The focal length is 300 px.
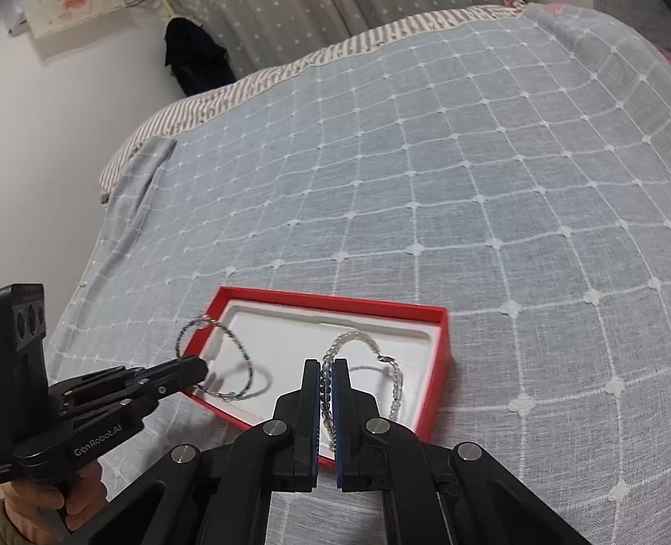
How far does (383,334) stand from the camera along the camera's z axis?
6.70 inches

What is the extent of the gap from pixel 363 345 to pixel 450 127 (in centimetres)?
35.8

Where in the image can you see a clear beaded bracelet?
(395, 381)

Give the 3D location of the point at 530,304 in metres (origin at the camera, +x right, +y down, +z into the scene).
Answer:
(0.142, 0.021, 0.181)

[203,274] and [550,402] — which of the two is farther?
[203,274]

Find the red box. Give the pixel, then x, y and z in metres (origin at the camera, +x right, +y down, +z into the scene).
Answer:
(436, 348), at (0.051, 0.037, 0.138)

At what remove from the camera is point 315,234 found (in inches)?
13.08

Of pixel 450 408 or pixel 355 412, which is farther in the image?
pixel 450 408

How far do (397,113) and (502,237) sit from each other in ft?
1.018

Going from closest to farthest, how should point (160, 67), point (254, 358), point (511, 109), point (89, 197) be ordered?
point (254, 358), point (511, 109), point (89, 197), point (160, 67)

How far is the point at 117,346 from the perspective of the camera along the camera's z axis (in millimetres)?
362

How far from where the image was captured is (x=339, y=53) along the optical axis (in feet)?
1.875

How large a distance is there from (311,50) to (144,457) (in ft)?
8.168

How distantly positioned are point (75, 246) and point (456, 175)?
6.195ft

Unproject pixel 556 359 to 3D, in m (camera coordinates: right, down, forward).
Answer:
(0.145, 0.054, 0.147)

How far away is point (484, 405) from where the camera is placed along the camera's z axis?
0.152 metres

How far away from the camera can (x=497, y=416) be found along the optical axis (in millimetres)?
144

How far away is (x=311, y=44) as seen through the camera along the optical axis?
1755 mm

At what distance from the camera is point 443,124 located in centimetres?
37.9
